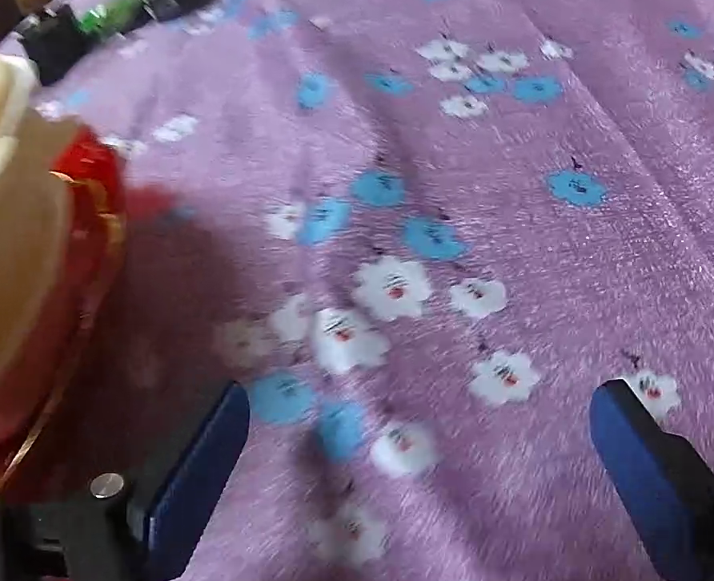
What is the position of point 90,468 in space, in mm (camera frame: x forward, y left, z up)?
(139, 90, -60)

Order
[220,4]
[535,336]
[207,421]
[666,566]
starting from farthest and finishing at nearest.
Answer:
1. [220,4]
2. [535,336]
3. [207,421]
4. [666,566]

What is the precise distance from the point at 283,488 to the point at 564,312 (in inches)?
4.07

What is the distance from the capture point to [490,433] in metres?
0.129

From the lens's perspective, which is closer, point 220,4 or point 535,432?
point 535,432

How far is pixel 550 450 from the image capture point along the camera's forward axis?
124 millimetres

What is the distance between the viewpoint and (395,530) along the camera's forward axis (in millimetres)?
118

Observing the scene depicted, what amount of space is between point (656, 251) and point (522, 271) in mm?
53

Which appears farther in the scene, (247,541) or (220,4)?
(220,4)

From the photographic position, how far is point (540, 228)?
17.3cm

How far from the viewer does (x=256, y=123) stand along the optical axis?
0.239 m

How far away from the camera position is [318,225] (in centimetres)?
17.4

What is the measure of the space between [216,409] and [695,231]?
0.576 feet

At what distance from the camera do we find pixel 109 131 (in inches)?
10.57

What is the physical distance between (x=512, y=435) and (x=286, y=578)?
74 mm

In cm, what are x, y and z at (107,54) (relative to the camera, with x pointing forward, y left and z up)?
(35.3, 22.4, 19.6)

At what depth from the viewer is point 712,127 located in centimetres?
18.6

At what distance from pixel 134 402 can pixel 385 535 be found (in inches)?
3.75

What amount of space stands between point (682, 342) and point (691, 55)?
0.206 metres

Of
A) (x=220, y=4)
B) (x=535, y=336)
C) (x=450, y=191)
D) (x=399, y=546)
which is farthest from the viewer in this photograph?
(x=220, y=4)

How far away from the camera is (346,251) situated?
0.166m

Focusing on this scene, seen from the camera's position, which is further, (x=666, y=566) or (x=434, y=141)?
(x=434, y=141)

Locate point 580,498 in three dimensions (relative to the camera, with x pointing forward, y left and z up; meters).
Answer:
(0.113, -0.057, -0.057)
